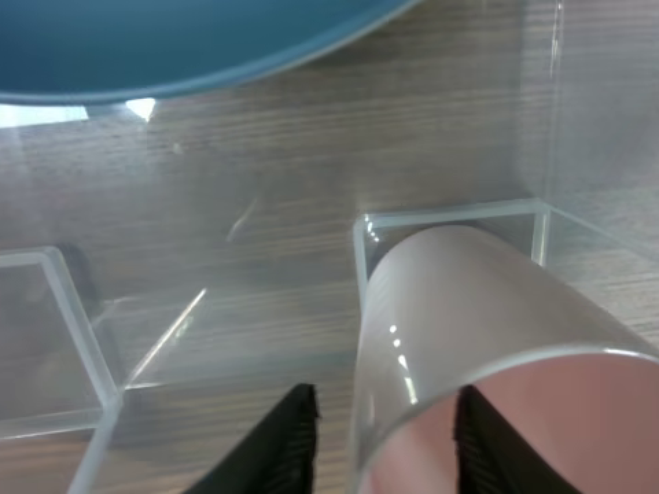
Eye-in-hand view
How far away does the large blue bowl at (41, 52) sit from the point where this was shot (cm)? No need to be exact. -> 8
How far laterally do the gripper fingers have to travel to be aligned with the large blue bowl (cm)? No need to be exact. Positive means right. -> -6
